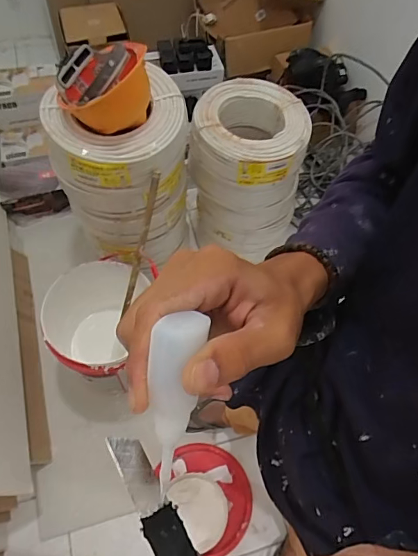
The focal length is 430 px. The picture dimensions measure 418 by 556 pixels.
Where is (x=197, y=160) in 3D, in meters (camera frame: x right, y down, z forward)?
(-0.033, -0.340, 1.235)

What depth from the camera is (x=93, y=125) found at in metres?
1.045

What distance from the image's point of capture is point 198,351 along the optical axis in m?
0.194

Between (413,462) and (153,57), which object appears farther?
(153,57)

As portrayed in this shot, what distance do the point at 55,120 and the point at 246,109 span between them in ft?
1.861

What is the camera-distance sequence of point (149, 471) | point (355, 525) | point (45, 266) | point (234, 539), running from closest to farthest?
point (149, 471) < point (355, 525) < point (234, 539) < point (45, 266)

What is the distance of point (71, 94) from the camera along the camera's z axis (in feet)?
3.644

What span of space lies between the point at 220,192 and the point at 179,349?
117.1cm

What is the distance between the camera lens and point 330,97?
69.29 inches

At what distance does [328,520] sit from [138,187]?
90.5cm

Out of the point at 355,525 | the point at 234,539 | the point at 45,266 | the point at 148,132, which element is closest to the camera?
the point at 355,525

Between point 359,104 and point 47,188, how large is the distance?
129.8 cm

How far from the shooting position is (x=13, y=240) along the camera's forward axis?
167.0 centimetres

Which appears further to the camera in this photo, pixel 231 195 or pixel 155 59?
pixel 155 59

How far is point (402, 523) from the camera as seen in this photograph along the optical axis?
31.3cm

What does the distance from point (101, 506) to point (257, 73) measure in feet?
6.190

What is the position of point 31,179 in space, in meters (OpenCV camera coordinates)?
(-0.687, -0.381, 1.657)

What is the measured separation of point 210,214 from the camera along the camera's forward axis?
58.22 inches

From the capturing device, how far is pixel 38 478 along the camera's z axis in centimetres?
130.5

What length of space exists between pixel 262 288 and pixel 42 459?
52.19 inches

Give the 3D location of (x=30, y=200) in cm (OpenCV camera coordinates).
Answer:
(-68.7, -29.8, 164.4)

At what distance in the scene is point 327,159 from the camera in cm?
180.9

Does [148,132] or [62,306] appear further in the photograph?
[62,306]
